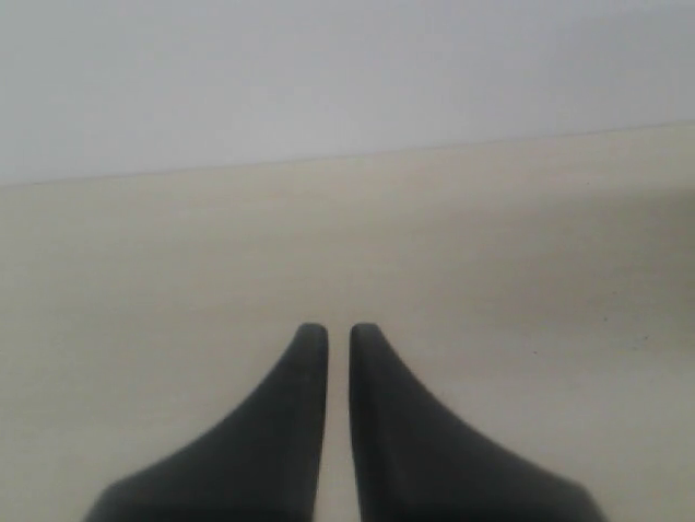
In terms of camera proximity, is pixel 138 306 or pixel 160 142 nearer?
pixel 138 306

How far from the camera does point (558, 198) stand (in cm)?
54.7

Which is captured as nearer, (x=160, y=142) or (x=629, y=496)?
(x=629, y=496)

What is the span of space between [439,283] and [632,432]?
0.176m

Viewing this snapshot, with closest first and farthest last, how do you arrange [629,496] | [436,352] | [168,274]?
1. [629,496]
2. [436,352]
3. [168,274]

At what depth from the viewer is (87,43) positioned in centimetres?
59.7

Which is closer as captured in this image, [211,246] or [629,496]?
[629,496]

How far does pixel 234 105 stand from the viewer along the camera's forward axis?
643 millimetres

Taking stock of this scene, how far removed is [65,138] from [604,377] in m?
0.638

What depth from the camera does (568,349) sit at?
37.8cm

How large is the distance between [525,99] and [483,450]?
2.150 ft

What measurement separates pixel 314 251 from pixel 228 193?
0.175 meters

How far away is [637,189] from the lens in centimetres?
54.8

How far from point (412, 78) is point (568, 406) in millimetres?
430

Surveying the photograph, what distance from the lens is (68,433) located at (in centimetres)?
35.4

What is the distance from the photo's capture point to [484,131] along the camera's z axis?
676 millimetres

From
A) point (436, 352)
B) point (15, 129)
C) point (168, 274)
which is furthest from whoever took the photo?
point (15, 129)

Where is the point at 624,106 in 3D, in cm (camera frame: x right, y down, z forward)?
(34.2, -19.0, 66.5)

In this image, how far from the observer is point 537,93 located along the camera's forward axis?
2.137 ft

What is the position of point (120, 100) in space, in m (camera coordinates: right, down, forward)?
(-0.270, -0.191, 0.635)

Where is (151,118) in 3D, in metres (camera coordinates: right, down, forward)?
(-0.238, -0.173, 0.650)

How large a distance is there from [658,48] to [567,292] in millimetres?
386

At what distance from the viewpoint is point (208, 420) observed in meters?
0.354
